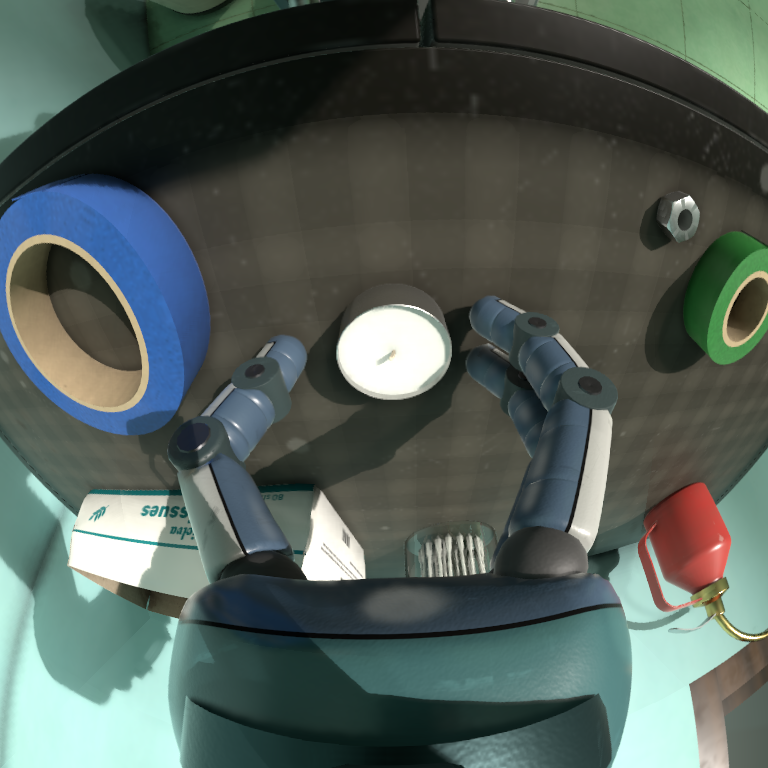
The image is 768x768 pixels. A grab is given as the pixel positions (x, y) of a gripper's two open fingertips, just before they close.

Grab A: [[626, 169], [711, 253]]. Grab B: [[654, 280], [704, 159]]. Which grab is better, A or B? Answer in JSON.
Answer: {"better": "B", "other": "blocked"}

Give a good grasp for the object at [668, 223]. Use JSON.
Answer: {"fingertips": [[658, 261], [687, 166]]}

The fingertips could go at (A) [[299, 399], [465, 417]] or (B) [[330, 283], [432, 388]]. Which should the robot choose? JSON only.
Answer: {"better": "B", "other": "misses"}

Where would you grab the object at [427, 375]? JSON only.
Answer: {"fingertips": [[309, 342], [477, 332]]}

